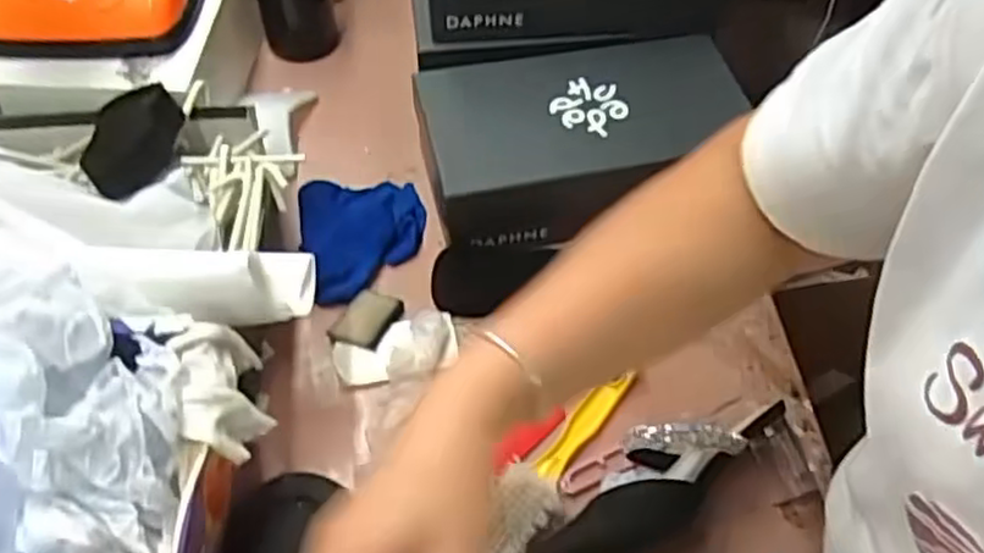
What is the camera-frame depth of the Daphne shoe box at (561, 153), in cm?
79.5
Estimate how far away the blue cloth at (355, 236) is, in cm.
76.4
